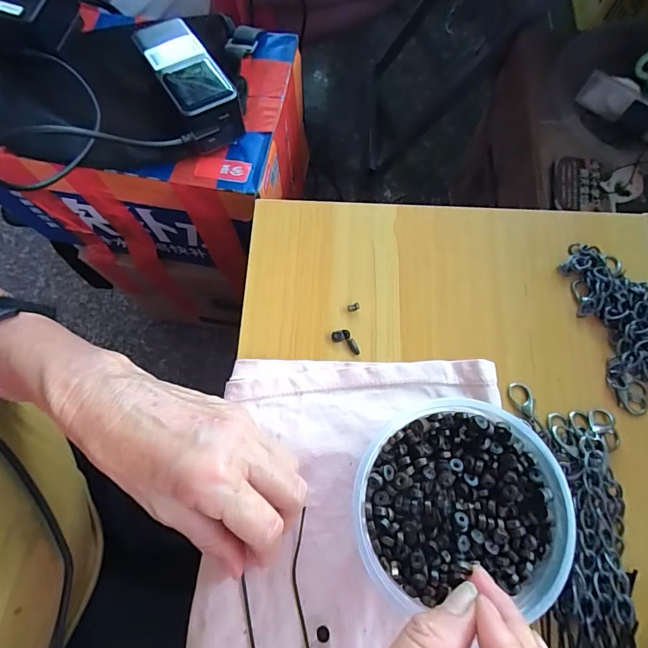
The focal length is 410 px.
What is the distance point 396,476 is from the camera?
0.218 m

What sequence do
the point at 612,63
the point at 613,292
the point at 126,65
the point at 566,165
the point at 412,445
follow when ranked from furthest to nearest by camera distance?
the point at 612,63 > the point at 566,165 > the point at 126,65 > the point at 613,292 > the point at 412,445

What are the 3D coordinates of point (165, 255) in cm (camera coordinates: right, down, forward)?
(-21.7, -9.4, 56.1)

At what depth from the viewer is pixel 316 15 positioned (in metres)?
0.707

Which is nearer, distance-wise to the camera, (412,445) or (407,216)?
(412,445)

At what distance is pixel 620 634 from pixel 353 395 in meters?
0.195

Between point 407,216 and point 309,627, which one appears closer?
point 309,627

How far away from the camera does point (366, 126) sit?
3.271 feet

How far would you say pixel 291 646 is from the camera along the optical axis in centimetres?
23.2

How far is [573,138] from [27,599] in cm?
69.8

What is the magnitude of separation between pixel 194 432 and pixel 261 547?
66 mm

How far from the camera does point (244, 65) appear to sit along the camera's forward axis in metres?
0.447

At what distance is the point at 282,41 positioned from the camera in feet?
1.444

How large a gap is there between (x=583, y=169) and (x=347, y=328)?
0.404 metres

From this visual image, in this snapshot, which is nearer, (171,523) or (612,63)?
(171,523)

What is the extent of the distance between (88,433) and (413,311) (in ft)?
0.699

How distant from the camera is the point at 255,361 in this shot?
0.275 m

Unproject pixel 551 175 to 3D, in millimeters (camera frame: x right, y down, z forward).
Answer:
(285, -186, 515)

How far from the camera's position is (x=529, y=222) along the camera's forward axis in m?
0.312

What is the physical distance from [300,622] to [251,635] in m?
0.028

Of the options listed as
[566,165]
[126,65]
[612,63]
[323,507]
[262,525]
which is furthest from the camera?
[612,63]

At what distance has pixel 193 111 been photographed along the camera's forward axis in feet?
1.145

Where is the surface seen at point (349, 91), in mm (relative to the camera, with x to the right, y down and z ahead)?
(62, -570, 1006)
